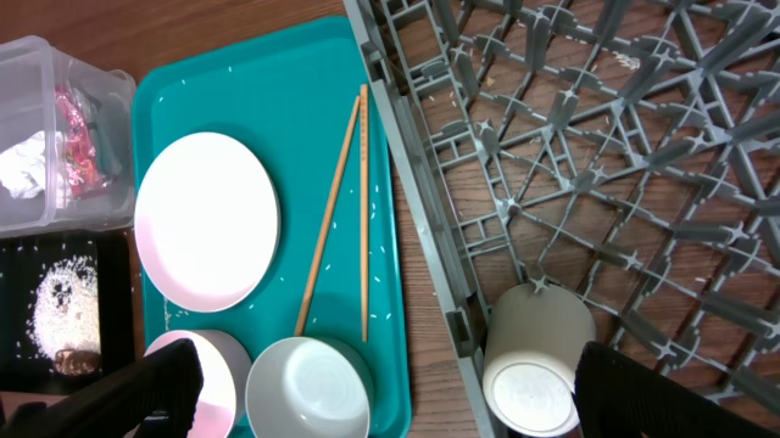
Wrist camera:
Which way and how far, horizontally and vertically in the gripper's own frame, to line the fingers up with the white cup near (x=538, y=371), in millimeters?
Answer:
Right 84 millimeters; down 99 millimeters.
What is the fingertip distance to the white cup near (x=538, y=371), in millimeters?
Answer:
160 millimeters.
